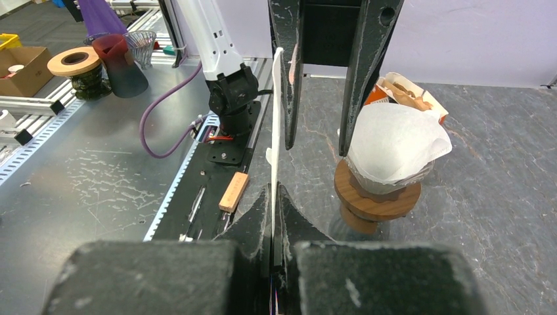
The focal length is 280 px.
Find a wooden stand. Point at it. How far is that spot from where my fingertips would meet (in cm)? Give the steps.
Where the fingertips would meet: pixel (274, 190), depth ≈ 15.0 cm
Wooden stand: pixel (364, 212), depth ≈ 31.3 cm
Forward = object depth - fingertip depth = 31.3 - 15.0 = 16.3 cm
Right of the fingertips ≈ 9.8 cm
Down from the fingertips ≈ 4.3 cm
Straight-line distance = sqrt(forward^2 + right^2 + down^2) = sqrt(16.3^2 + 9.8^2 + 4.3^2) = 19.5 cm
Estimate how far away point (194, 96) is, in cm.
71.4
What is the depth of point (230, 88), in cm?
49.6
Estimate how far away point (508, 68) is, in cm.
72.3
